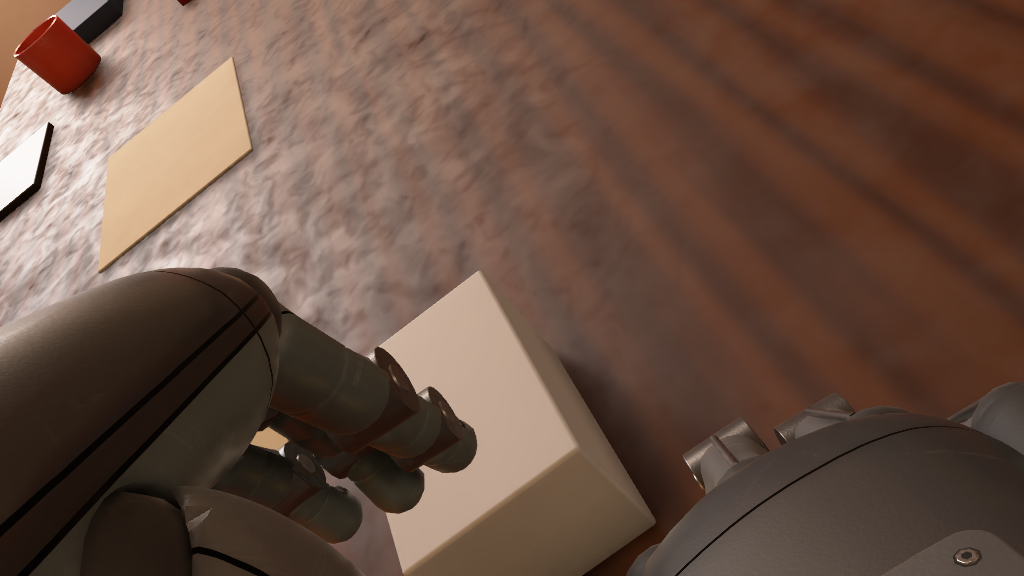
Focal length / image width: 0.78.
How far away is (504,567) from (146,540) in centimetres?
28.7

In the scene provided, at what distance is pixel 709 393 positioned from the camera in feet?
1.30

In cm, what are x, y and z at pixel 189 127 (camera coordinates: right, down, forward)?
(-39.6, -19.7, 99.0)

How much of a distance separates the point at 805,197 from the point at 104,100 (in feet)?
3.90

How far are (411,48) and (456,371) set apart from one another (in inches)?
20.09

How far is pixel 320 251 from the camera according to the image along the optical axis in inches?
26.24

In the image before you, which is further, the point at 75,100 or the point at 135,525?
the point at 75,100

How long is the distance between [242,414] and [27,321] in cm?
2.9

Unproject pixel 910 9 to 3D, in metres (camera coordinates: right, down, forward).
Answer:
(0.236, -0.165, 0.477)

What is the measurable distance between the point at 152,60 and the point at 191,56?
139 millimetres

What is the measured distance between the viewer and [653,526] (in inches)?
14.61

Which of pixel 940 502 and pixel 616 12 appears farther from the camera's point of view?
pixel 616 12

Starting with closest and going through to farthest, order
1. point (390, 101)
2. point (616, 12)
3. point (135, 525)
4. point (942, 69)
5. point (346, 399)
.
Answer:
point (135, 525) < point (346, 399) < point (942, 69) < point (616, 12) < point (390, 101)

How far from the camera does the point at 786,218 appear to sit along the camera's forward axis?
43.5 cm

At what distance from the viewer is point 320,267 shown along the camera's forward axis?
65.2 centimetres

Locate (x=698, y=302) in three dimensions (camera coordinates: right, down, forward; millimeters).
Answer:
(100, 8, 433)

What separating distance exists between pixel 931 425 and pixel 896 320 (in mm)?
257

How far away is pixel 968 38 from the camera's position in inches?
17.40

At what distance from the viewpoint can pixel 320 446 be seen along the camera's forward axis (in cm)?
21.8

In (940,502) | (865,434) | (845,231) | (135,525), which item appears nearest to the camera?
(135,525)

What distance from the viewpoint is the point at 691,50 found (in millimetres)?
564

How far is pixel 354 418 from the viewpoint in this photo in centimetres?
17.6
